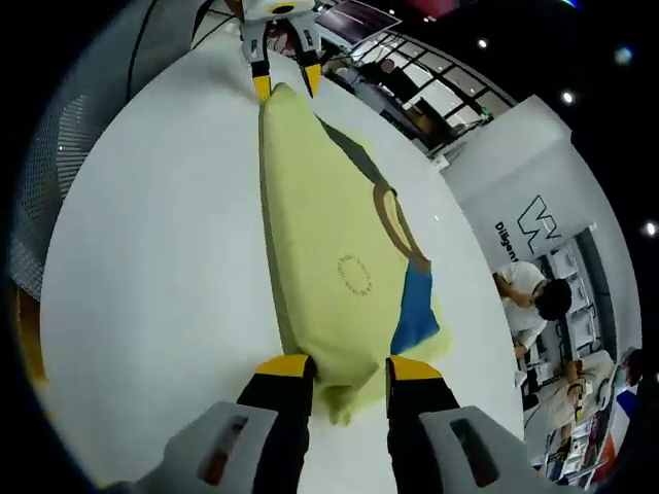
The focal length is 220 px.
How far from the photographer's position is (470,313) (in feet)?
1.234

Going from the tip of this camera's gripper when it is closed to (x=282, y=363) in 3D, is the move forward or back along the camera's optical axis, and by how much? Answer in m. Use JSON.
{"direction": "back", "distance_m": 0.034}

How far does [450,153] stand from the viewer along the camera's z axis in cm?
216.3

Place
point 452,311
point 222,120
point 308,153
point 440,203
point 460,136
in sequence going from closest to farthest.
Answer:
point 222,120, point 308,153, point 452,311, point 440,203, point 460,136

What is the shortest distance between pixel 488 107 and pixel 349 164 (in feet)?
12.817

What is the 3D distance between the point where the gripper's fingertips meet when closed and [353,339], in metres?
0.017

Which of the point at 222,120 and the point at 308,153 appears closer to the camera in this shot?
the point at 222,120

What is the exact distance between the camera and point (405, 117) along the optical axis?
6.298 feet

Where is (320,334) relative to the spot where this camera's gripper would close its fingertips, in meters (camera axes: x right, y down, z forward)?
(-0.024, -0.006, 0.001)

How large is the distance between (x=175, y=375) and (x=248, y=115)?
0.804 ft

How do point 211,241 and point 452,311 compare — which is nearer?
point 211,241

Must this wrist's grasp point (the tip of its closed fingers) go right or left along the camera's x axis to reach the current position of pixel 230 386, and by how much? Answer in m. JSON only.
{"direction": "left", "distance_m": 0.067}

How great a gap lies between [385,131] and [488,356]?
69.8 centimetres

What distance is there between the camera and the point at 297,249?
5.85 inches

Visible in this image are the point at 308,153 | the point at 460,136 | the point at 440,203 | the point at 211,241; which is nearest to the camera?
the point at 211,241

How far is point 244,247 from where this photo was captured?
0.128 metres

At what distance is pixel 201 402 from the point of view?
0.230ft

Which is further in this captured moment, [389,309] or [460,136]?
[460,136]

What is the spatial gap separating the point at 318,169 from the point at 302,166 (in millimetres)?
24

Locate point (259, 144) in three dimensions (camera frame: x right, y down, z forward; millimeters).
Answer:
(-78, -108, 179)

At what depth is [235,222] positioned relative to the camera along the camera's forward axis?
0.130 metres

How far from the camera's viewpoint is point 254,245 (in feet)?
0.438

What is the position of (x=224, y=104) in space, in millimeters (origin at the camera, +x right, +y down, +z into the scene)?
(-128, -168, 171)

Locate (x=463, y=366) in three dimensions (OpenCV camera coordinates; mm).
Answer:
(190, 171, 265)

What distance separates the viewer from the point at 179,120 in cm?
12.4

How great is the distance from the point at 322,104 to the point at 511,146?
2.614 metres

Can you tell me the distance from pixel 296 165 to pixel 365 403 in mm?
211
